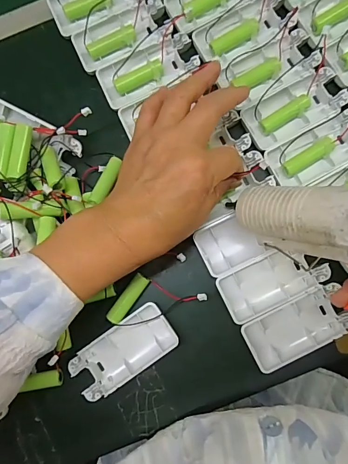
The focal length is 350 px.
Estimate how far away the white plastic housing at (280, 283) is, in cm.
31.6
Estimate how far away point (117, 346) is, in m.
0.307
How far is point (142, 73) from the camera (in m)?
0.332
